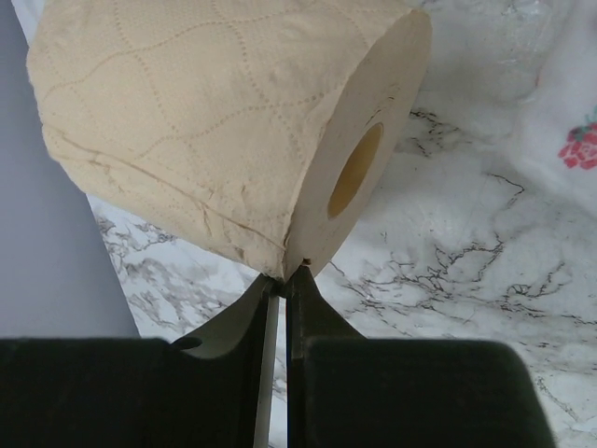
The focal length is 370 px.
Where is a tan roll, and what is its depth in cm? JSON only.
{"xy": [239, 123], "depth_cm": 9.7}
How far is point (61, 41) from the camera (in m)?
0.115
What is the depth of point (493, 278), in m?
0.171
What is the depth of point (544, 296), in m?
0.161
